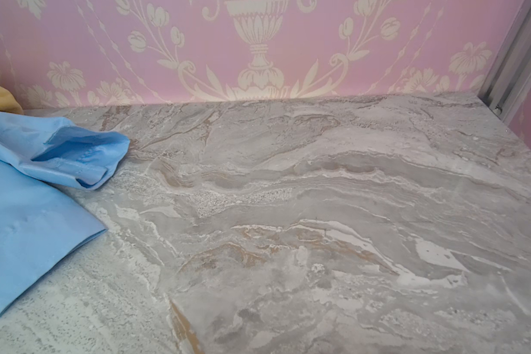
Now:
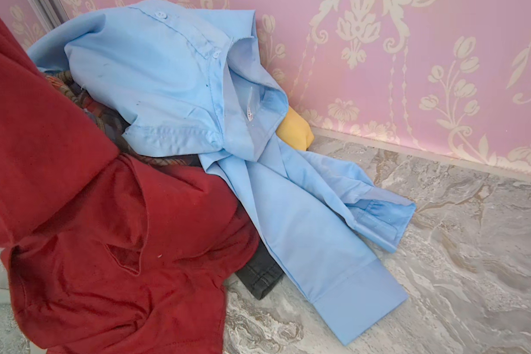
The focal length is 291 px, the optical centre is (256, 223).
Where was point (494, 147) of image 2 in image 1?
[222, 78]
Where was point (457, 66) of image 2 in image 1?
out of view
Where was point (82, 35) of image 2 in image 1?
out of view
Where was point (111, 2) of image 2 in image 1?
out of view
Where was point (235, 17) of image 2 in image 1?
out of view
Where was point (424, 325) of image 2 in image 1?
[117, 260]
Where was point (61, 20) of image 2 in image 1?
out of view
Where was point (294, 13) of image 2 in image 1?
out of view
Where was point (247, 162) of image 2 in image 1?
out of view
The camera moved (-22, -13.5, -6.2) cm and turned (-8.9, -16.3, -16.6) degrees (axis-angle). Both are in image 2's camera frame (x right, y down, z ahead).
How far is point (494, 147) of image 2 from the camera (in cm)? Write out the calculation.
Same point in image 1: (222, 78)
Lens distortion: small, but non-square pixels can throw off triangulation
Estimated depth ≈ 42.6 cm
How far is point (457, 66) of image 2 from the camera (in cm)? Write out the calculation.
Same point in image 1: out of view, so can't triangulate
Estimated depth ≈ 37.2 cm
